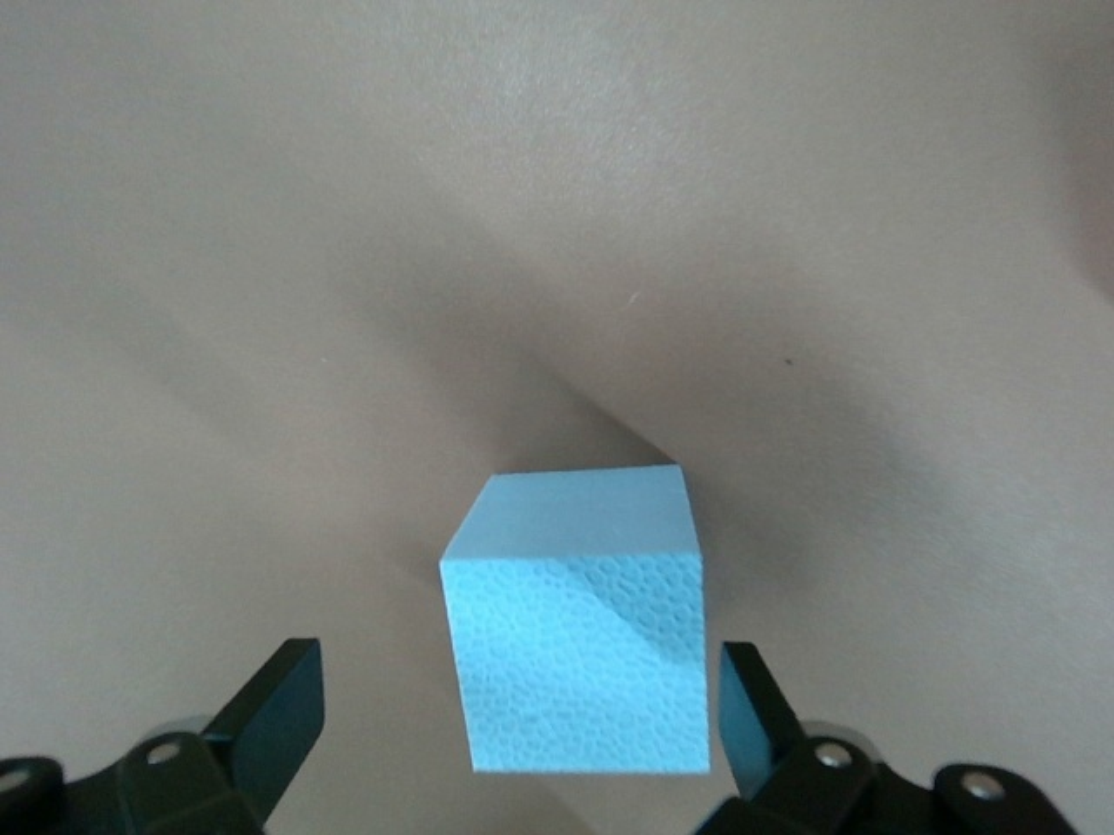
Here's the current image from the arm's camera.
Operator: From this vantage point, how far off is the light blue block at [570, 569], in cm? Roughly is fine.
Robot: ~15 centimetres
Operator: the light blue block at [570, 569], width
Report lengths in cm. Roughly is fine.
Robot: ~6 centimetres
